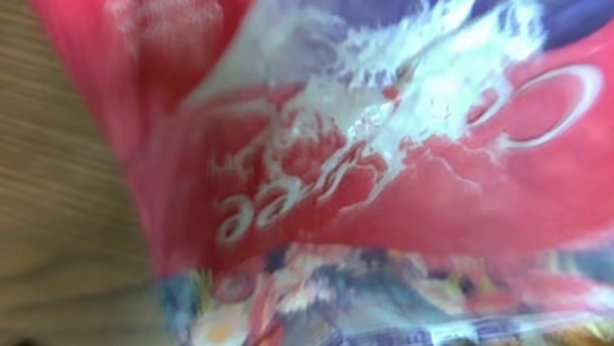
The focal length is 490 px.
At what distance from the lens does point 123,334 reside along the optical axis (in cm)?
16.7

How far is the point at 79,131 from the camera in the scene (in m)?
0.156

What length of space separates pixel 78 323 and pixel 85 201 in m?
0.046

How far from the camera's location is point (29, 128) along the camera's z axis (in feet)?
0.506

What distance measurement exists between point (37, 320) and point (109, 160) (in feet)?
0.217

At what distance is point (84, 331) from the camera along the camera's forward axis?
6.54 inches

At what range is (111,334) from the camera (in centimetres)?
16.7

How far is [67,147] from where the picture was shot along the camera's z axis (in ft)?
0.514

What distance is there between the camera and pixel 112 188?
161 millimetres

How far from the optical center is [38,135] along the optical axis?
0.155 metres

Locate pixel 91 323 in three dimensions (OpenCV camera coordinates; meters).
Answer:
(-0.077, 0.054, 0.166)

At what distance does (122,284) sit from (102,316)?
14mm

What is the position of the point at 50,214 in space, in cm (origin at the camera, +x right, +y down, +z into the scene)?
(-8.9, 1.4, 15.9)

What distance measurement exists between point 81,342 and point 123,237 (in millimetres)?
43

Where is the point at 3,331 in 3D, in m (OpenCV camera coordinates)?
(-0.111, 0.058, 0.164)

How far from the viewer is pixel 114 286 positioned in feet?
0.541
